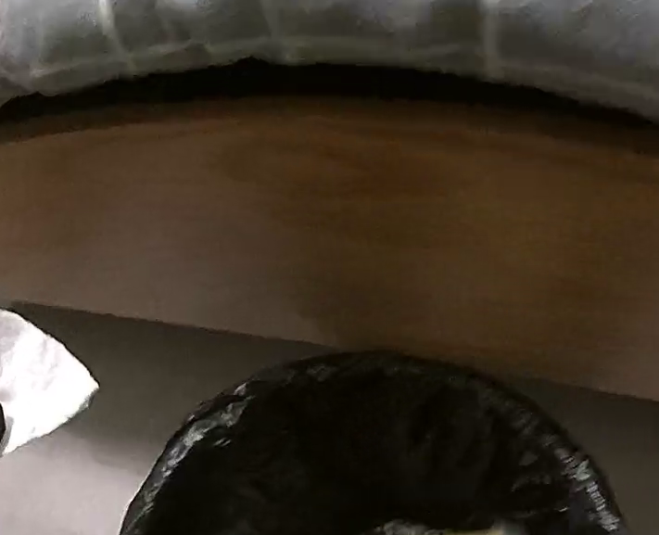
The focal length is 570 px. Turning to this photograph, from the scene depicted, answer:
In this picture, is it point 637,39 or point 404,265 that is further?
point 404,265

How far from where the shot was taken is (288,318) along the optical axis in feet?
0.982

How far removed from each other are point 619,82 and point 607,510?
20.9 cm

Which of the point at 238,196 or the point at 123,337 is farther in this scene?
the point at 123,337

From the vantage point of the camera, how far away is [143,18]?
0.130 meters

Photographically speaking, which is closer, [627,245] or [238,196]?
[627,245]

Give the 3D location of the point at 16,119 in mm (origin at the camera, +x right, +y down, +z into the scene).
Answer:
(-141, -71, 221)

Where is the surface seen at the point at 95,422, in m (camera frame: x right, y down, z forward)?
(-0.288, 0.166, 0.631)

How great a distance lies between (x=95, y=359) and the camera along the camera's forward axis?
2.238 ft

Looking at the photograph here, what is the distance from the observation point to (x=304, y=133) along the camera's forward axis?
0.181m

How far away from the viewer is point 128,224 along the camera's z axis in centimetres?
26.2

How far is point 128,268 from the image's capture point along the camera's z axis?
0.301m

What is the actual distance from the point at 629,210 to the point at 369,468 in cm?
28.2

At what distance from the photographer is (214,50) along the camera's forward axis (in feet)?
0.445

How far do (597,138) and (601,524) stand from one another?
0.182 m

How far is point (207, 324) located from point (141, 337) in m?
0.379

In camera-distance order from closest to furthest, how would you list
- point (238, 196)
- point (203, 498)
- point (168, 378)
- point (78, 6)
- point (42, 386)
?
point (78, 6), point (42, 386), point (238, 196), point (203, 498), point (168, 378)

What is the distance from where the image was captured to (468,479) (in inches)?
13.52

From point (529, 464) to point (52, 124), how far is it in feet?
0.917

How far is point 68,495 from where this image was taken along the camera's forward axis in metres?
0.590

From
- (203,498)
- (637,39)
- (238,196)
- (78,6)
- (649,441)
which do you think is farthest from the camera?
(649,441)

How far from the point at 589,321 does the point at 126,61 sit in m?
0.194

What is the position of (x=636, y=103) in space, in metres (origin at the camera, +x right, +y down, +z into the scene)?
(0.061, -0.037, 0.105)
